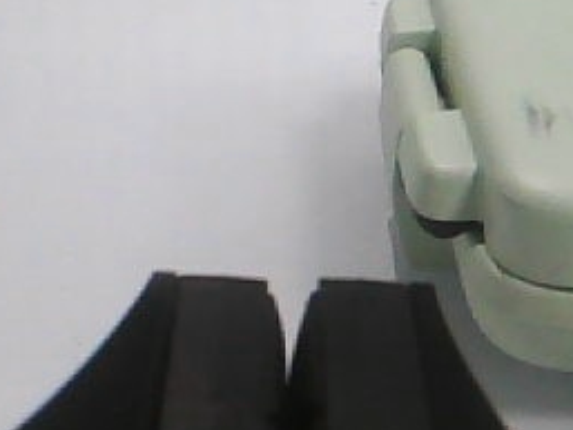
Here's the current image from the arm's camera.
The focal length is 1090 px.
pixel (319,210) z-depth: 0.526 m
depth excess of pixel (571,177) over pixel (435,379): 0.255 m
pixel (355,36) depth: 0.727 m
viewer distance to pixel (288,130): 0.602 m
distance from camera to pixel (143,30): 0.735 m
pixel (5,279) depth value: 0.472 m
